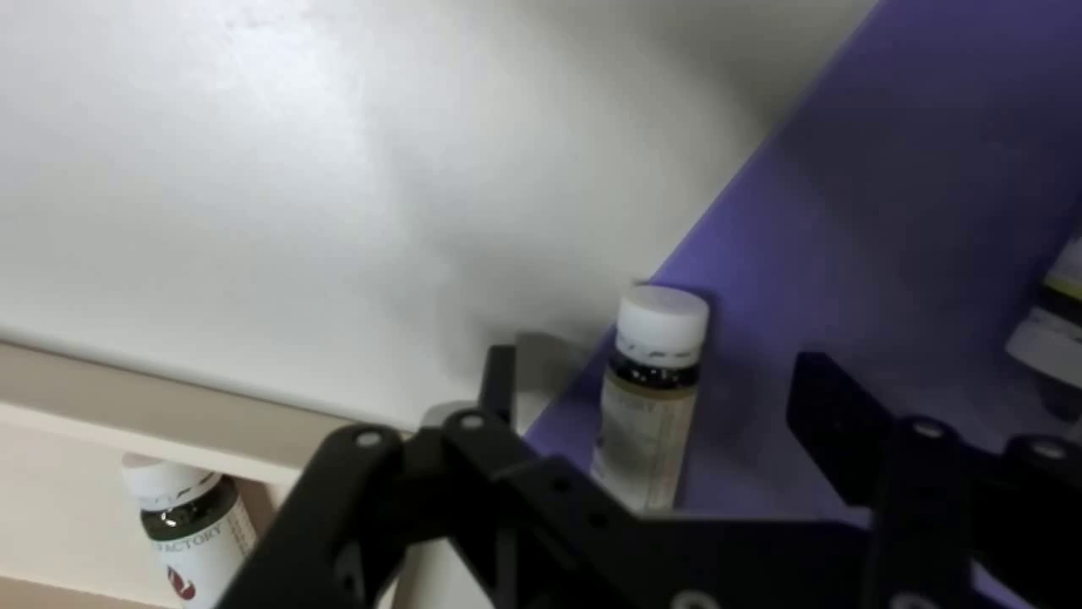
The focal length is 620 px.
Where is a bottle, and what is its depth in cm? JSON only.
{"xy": [652, 375], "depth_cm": 15.1}
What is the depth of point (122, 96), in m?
0.148
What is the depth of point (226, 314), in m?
0.169
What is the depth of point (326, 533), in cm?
8.9
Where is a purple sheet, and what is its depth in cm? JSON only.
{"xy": [869, 248], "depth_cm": 16.3}
